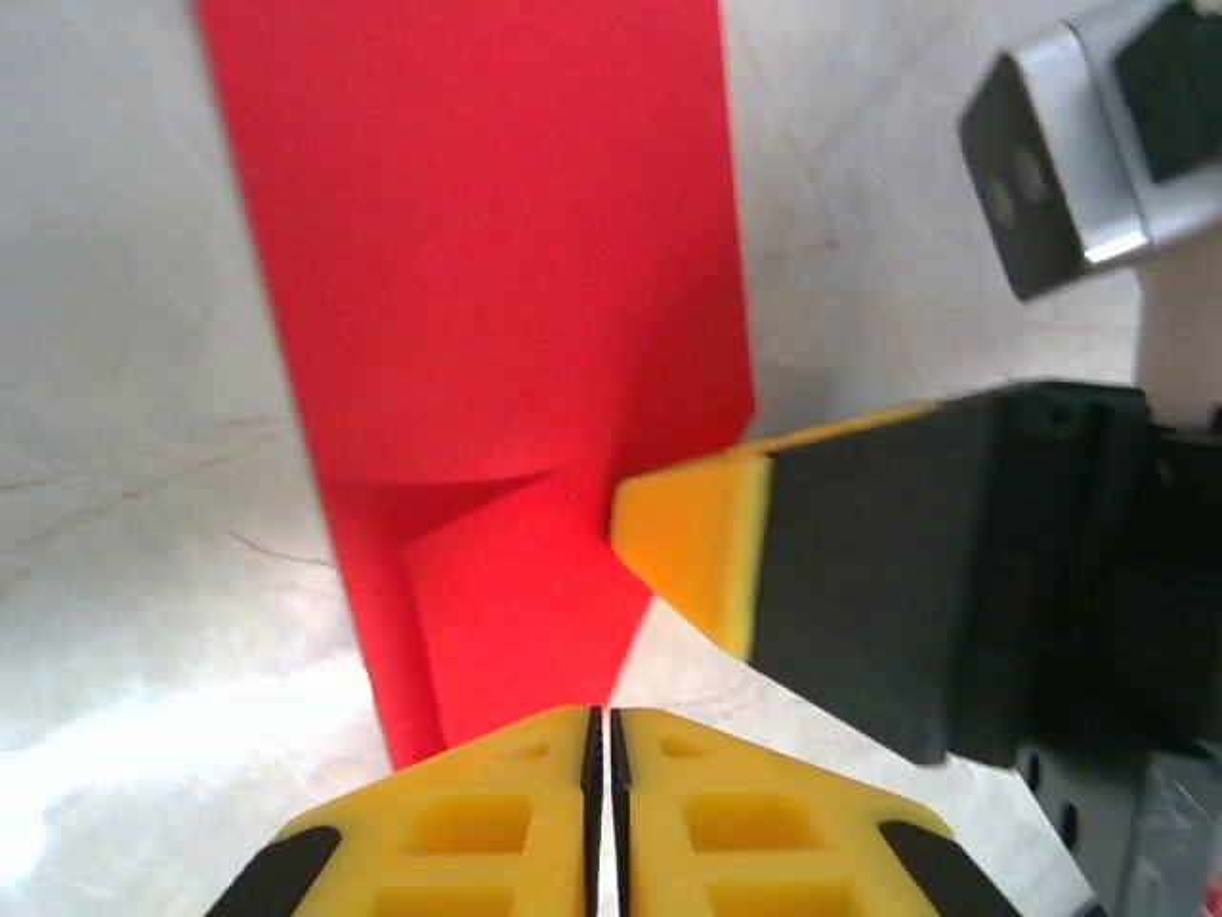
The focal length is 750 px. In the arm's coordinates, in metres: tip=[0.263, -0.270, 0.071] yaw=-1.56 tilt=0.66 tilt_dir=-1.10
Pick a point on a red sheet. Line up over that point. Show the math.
Red sheet: pixel (489, 186)
Where the gripper would land: (435, 612)
Offset right in the picture ≈ 0.013 m
Offset up in the picture ≈ 0.075 m
Picture right, in the arm's axes = (cos(yaw), sin(yaw)) = (cos(-1.56), sin(-1.56)) = (0.011, -1.000)
Picture up, in the arm's axes = (-sin(yaw), cos(yaw)) = (1.000, 0.011)
Move = offset right × picture right + offset up × picture up = 0.013 × (0.011, -1.000) + 0.075 × (1.000, 0.011) = (0.075, -0.012) m
New position = tip + move = (0.263, -0.270) + (0.075, -0.012) = (0.338, -0.282) m
Distance to move = √(0.075² + (-0.012)²) = 0.076 m
Lined up before the move (within 0.02 m)? 0.076 ≥ 0.02, so no
